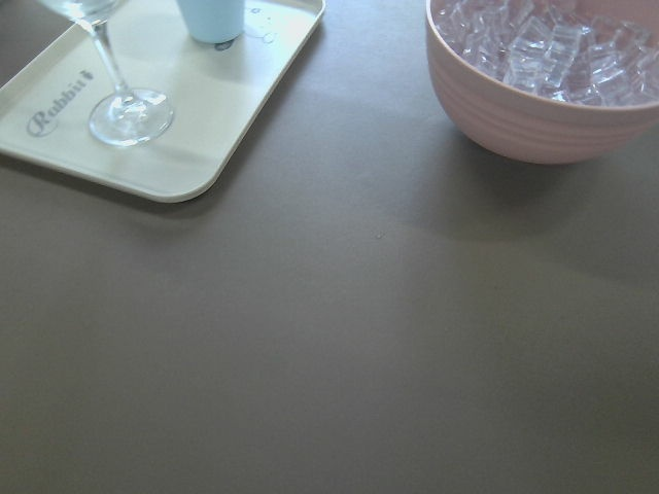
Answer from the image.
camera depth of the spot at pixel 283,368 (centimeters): 31
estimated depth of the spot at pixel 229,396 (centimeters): 29
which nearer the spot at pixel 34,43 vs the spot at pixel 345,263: spot at pixel 345,263
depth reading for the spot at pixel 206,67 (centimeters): 44
